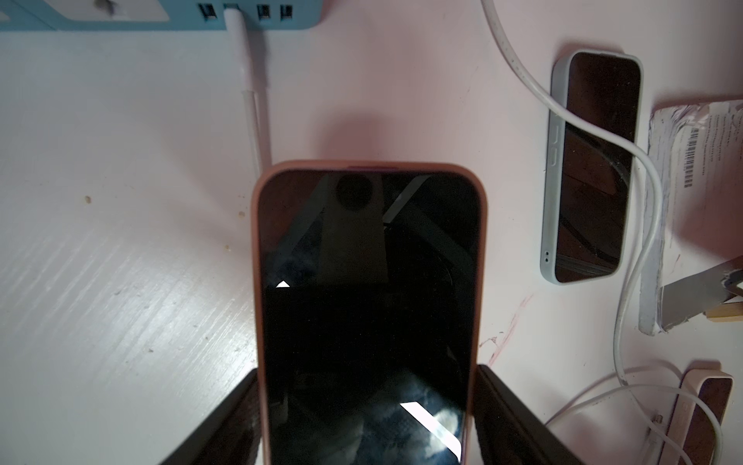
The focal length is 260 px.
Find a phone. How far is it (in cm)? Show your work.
Pixel: (370, 235)
Edges: (255, 312), (479, 312)
Size in pixels = 479 - 255 = 224 px
Actual size ≈ 7.1 cm
Distance = focal length × actual size / size in pixels = 260 × 7.1 / 224 = 8.2 cm
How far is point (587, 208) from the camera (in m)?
0.19
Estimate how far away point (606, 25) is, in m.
0.19
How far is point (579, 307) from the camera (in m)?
0.21
